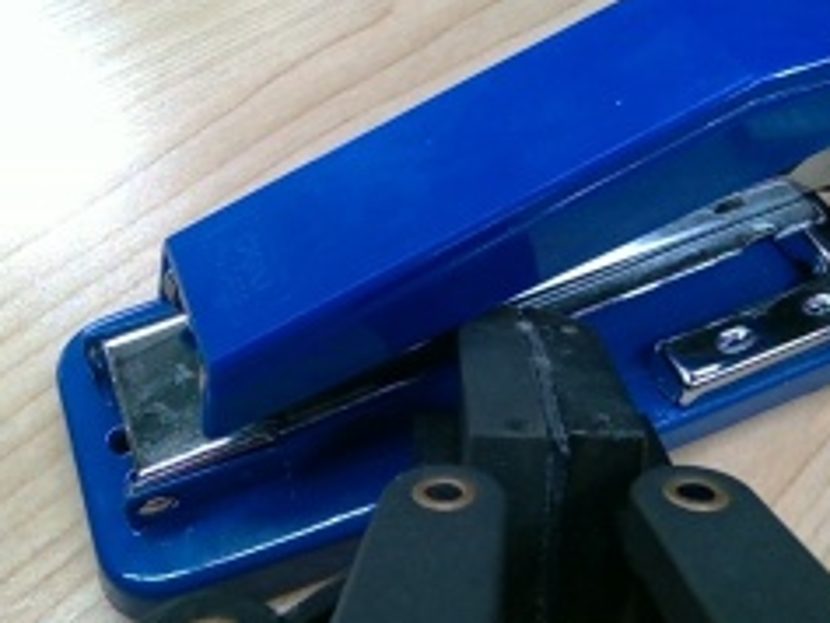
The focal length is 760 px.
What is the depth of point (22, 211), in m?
0.14
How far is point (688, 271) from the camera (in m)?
0.12
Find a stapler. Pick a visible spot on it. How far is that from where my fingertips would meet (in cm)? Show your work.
Where the fingertips would meet: at (513, 407), depth ≈ 11.2 cm
Stapler: at (583, 190), depth ≈ 8.8 cm
Forward = object depth - fingertip depth = 8.8 - 11.2 = -2.4 cm
Right of the fingertips ≈ 0.6 cm
Down from the fingertips ≈ -2.7 cm
Straight-line distance = √(forward² + right² + down²) = √((-2.4)² + 0.6² + (-2.7)²) = 3.7 cm
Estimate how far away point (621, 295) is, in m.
0.12
